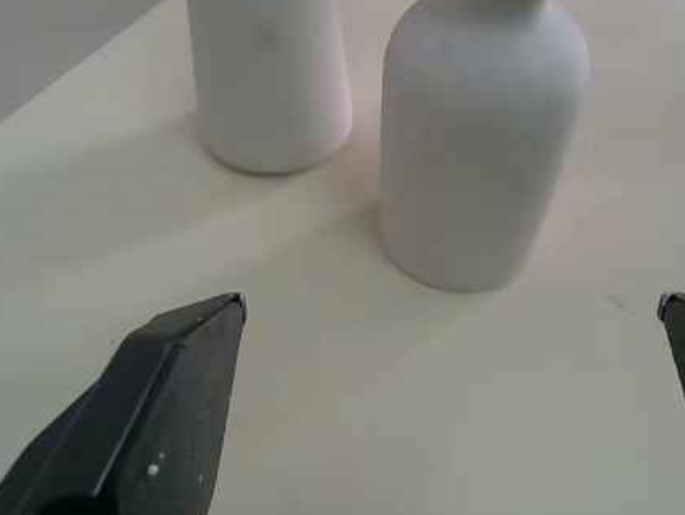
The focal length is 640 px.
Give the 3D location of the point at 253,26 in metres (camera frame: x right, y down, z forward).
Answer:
(-0.038, -0.099, 0.274)

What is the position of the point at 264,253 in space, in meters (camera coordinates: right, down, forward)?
(-0.035, -0.002, 0.295)

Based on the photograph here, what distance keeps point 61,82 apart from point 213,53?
0.479 ft

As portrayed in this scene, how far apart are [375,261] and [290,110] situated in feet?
0.27

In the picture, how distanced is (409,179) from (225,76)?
106 millimetres

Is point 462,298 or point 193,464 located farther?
point 462,298

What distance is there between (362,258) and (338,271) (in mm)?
13

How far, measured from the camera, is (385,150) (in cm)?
25.3

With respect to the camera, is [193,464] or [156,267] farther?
[156,267]

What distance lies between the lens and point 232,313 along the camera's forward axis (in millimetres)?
98

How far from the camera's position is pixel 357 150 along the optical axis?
13.33 inches

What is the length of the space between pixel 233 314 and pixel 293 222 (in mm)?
209

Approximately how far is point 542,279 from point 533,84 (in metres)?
0.10

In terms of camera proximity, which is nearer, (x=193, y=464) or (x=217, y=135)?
(x=193, y=464)

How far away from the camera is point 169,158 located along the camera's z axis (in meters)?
0.34

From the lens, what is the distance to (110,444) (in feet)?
0.20

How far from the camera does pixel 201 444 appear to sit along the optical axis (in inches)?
3.14

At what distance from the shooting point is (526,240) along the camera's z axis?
258mm

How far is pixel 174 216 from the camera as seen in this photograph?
312 mm

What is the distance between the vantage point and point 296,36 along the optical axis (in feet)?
0.93

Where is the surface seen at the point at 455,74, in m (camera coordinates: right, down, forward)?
(0.038, -0.061, 0.211)
